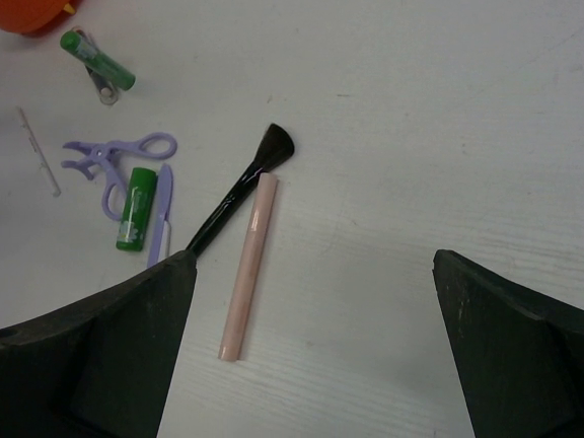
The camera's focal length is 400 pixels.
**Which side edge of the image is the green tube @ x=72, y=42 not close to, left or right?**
right

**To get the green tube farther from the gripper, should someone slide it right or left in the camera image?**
left

